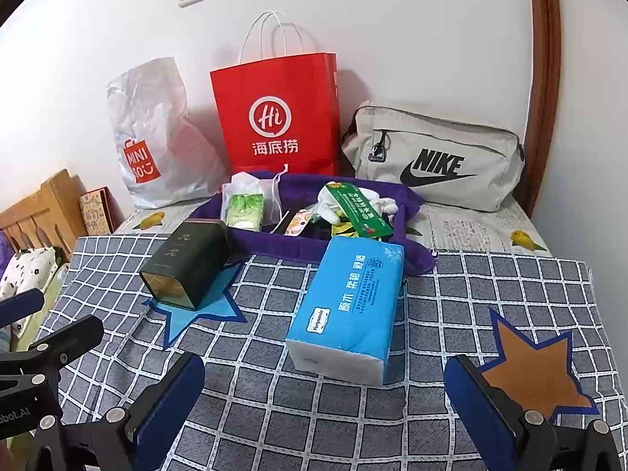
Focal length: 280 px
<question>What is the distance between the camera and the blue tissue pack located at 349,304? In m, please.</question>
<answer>The depth is 0.255 m.</answer>
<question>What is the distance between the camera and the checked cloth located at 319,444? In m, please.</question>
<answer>The depth is 0.215 m.</answer>
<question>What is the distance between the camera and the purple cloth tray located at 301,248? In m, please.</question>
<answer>The depth is 0.375 m.</answer>
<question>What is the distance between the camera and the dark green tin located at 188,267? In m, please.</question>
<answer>The depth is 0.317 m.</answer>
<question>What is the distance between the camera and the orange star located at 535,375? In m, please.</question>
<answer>The depth is 0.230 m.</answer>
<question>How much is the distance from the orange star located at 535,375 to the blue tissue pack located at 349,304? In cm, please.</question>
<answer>Roughly 22.4 cm.</answer>
